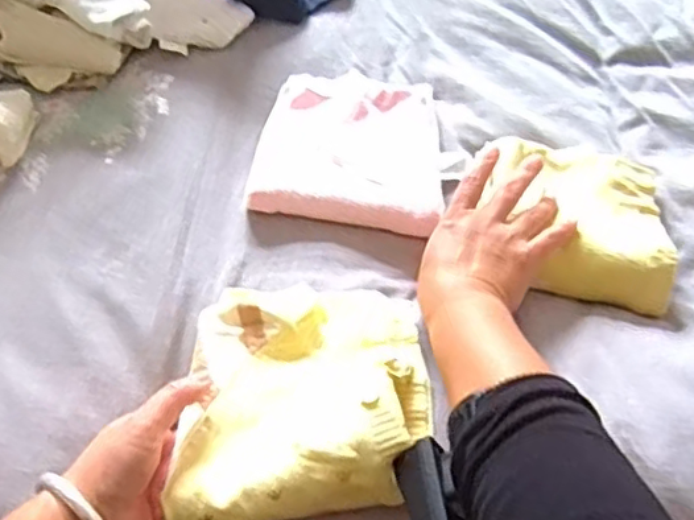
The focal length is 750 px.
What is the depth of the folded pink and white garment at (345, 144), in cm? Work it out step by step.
Endpoints: (247, 178), (441, 178)
Actual span ≈ 15.6 cm
Apparent span = 441 - 247 = 194 px
Distance from the camera = focal length · actual span / apparent span = 750 · 15.6 / 194 = 60.3 cm
